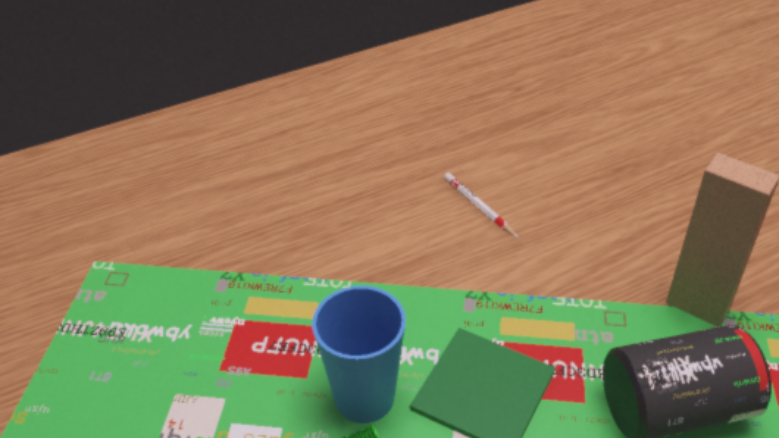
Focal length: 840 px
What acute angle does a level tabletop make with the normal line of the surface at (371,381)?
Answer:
roughly 6°
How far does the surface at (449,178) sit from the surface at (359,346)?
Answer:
roughly 26.2 centimeters
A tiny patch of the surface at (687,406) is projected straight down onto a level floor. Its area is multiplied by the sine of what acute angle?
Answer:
roughly 30°
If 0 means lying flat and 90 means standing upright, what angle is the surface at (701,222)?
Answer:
roughly 90°
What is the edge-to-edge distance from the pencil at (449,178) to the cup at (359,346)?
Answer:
roughly 20.8 centimeters
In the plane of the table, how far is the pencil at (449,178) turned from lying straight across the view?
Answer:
roughly 55°
